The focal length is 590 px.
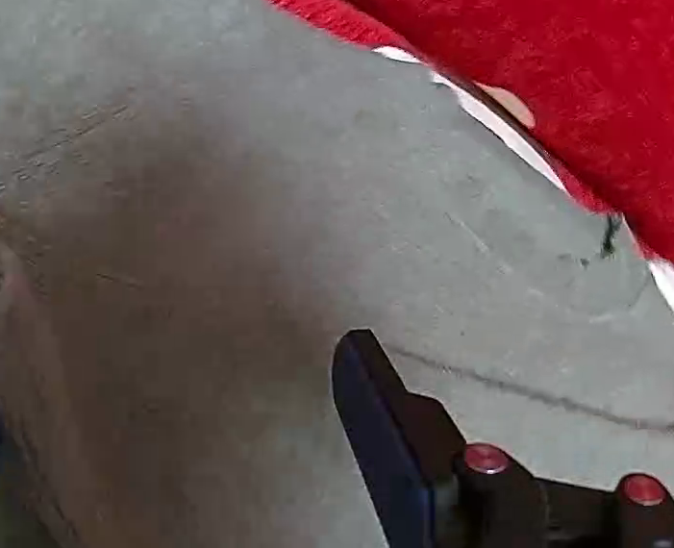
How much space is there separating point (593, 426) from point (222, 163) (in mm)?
189

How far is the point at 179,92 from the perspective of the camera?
19.8 cm

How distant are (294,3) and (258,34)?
0.046m

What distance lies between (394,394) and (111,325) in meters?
0.087

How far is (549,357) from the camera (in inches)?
9.36

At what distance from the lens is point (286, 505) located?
0.514 ft

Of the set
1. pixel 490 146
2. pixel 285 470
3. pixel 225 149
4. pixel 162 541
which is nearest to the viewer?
pixel 162 541

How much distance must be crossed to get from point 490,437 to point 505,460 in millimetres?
125

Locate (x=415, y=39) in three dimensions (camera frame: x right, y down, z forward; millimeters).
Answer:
(46, -119, 293)

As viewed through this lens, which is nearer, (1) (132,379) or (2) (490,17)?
(1) (132,379)

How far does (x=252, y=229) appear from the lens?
0.189 m

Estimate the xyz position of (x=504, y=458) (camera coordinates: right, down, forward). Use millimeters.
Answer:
(27, 29, 87)

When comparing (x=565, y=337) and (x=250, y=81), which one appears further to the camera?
(x=565, y=337)

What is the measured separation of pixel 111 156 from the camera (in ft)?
0.568

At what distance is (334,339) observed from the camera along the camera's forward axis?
188 mm

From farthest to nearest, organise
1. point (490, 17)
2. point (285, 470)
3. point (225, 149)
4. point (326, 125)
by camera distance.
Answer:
point (490, 17) → point (326, 125) → point (225, 149) → point (285, 470)

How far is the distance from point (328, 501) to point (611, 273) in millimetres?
202

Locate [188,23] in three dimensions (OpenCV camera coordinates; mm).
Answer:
(-56, -100, 215)

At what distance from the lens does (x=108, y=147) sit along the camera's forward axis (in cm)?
17.4

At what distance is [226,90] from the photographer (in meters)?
0.209

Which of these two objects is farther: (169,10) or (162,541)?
(169,10)

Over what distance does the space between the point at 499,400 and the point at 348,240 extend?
0.083 m

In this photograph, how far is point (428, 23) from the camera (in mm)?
279
